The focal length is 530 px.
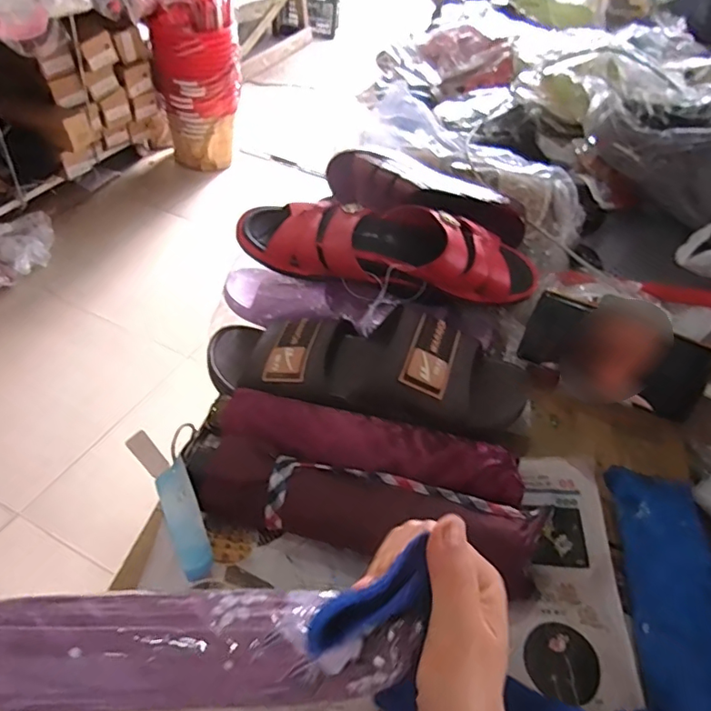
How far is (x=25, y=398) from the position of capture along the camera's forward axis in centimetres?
142.4

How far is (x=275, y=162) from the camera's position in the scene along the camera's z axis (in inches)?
98.47

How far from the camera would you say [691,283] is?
584 millimetres

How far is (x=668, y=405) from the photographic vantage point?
0.483 metres

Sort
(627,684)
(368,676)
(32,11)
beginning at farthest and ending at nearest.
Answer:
(32,11), (627,684), (368,676)

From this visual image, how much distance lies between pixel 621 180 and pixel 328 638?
0.627 m

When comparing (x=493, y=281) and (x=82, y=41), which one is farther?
(x=82, y=41)

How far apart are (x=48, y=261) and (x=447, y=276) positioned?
5.870ft

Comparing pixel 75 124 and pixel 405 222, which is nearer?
pixel 405 222

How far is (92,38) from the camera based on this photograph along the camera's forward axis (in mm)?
1818

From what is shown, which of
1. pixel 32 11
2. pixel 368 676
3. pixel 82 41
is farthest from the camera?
pixel 82 41

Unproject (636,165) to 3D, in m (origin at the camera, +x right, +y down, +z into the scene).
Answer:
(0.315, -0.213, 0.595)

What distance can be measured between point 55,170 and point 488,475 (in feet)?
6.728

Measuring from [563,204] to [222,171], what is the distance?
6.646ft

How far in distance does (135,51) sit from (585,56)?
1827 millimetres

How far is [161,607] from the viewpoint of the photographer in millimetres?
266

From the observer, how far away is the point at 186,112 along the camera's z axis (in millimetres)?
2198

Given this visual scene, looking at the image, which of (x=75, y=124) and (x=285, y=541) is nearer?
(x=285, y=541)

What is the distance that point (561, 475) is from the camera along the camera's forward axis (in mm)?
462

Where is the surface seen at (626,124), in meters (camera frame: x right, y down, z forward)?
(0.299, -0.255, 0.586)

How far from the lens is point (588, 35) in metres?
0.822

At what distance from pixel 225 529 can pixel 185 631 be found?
0.171 metres

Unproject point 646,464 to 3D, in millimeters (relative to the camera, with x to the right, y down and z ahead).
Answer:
(264, 98, 481)
